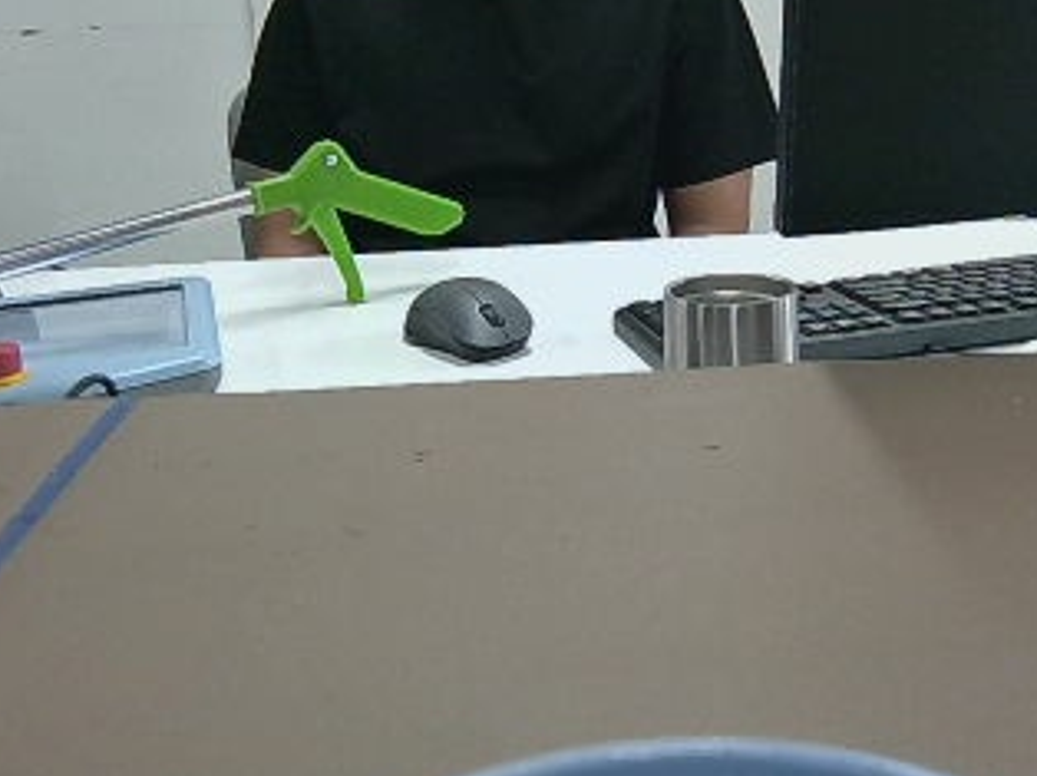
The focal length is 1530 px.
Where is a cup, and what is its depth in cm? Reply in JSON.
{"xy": [724, 321], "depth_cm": 63.7}
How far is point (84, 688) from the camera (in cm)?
38.1
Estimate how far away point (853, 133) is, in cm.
66.4
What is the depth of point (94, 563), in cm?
45.4
